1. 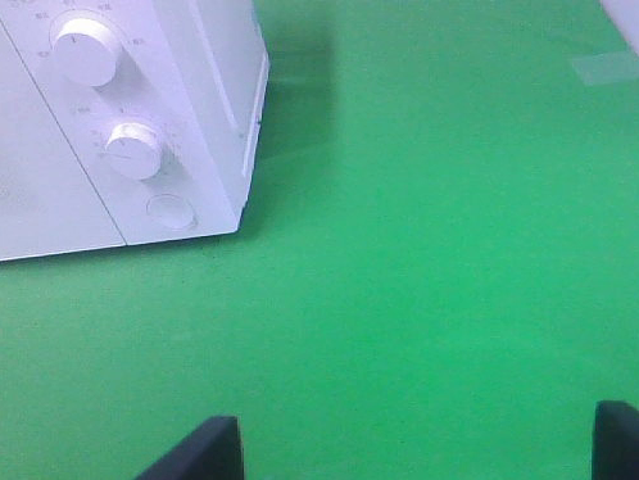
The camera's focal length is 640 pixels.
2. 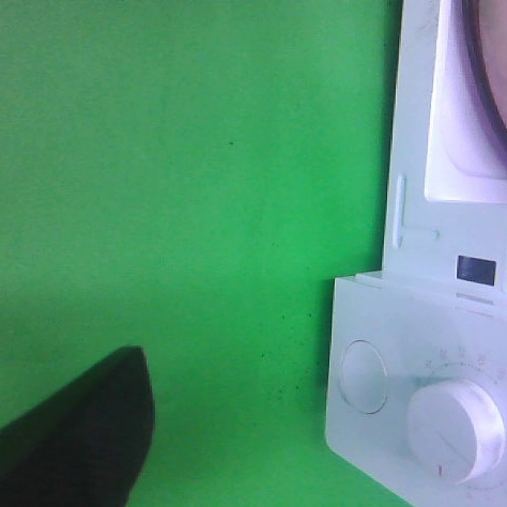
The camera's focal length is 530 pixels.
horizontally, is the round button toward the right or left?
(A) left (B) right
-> (B) right
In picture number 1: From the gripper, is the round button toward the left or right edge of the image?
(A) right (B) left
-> (B) left
